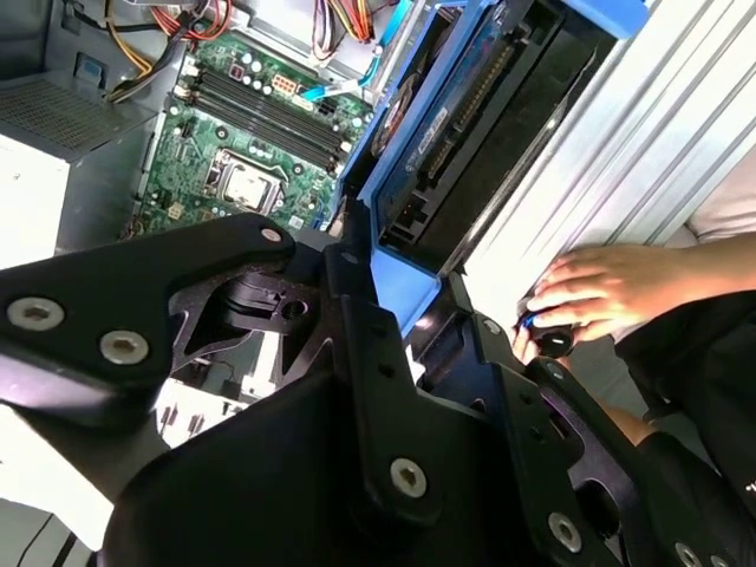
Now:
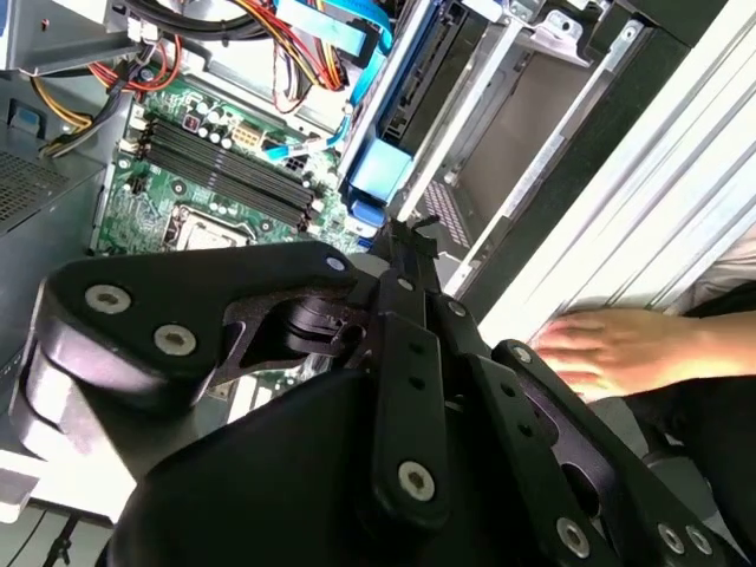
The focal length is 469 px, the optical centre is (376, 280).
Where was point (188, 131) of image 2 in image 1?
[233, 79]
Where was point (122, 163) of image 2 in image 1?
[173, 110]
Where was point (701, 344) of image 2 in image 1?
[691, 278]
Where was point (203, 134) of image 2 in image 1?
[247, 81]
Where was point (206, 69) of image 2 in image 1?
[250, 25]
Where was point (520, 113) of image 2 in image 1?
hidden
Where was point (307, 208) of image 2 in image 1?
[336, 150]
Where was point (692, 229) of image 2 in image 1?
[681, 172]
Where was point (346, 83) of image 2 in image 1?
[372, 36]
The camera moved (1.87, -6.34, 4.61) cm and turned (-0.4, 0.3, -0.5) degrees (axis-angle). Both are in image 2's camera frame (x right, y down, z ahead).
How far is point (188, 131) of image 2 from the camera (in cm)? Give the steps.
In image 1: (233, 79)
Lens distortion: small
Without the rotation = (233, 79) rotated by (0.4, -0.3, 0.5) degrees = (232, 74)
Parallax in y = 74 - 131 = -57 px
Pixels from centre = 74 - 280 = -206 px
Depth = (focal length * move down - pixels from centre * move ahead) / parallax = (469 * (-6.34) - (-206) * 4.61) / (-57) = (-2973.46 - (-949.66)) / (-57) = -2023.8 / (-57) = 35.5 cm
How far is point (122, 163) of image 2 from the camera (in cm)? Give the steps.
In image 1: (173, 110)
Lens distortion: small
Without the rotation = (173, 110) rotated by (0.4, -0.3, 0.5) degrees = (171, 104)
Parallax in y = 104 - 163 = -59 px
Pixels from centre = 104 - 280 = -176 px
Depth = (focal length * move down - pixels from centre * move ahead) / parallax = (469 * (-6.34) - (-176) * 4.61) / (-59) = (-2973.46 - (-811.36)) / (-59) = -2162.1 / (-59) = 36.6 cm
